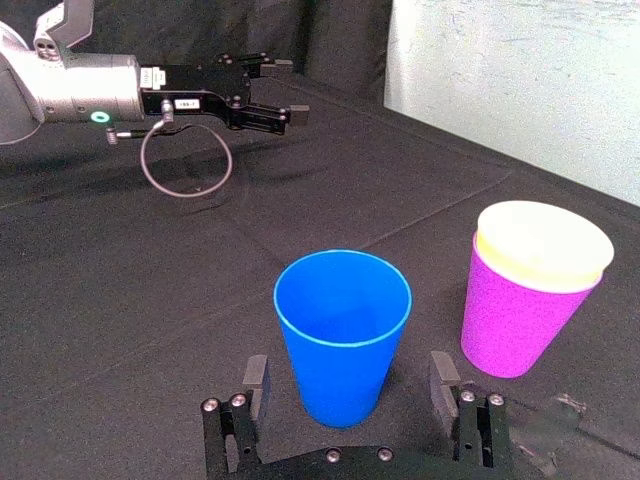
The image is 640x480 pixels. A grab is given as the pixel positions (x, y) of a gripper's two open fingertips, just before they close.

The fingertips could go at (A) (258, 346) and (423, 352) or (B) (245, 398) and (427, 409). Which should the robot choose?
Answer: A

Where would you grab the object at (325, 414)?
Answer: [[257, 328], [424, 337]]

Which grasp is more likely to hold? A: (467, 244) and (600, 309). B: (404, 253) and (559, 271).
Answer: A

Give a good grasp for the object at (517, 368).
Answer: [[450, 251], [610, 309]]

